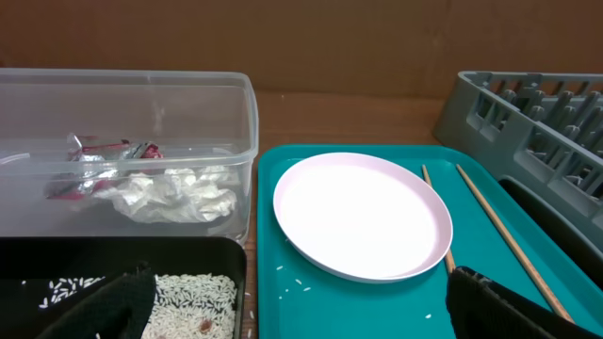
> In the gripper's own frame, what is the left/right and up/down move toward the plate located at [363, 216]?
right: 6.6cm, then down: 11.9cm
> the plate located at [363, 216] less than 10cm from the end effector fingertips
no
